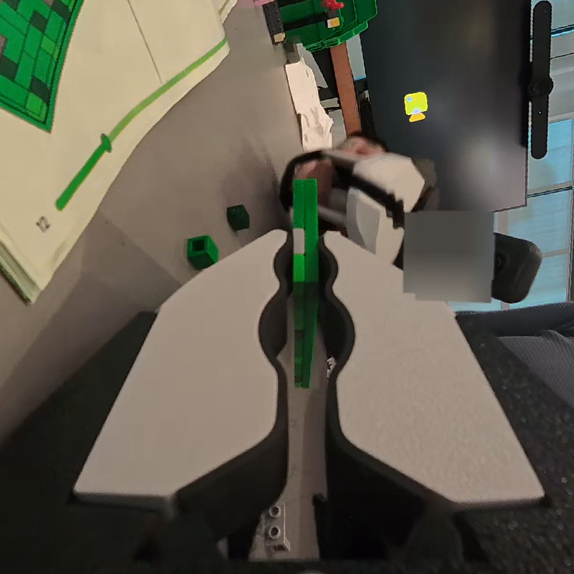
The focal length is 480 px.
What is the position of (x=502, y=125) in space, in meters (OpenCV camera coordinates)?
(1.397, -1.044, 2.970)

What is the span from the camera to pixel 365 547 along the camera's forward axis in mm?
287

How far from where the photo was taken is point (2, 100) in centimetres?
9.1

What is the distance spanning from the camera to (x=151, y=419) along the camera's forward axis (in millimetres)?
76

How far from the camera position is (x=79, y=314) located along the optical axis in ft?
0.34

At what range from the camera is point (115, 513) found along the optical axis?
0.210 feet

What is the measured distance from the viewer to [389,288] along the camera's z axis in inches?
4.03

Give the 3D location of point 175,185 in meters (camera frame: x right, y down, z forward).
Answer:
(-0.039, -0.037, 0.172)

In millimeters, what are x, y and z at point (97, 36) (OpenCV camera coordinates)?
(-51, -69, 130)

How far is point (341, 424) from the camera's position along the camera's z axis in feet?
0.24

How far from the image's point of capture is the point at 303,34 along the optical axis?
62.2 centimetres

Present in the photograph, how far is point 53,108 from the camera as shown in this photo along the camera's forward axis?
0.349 feet
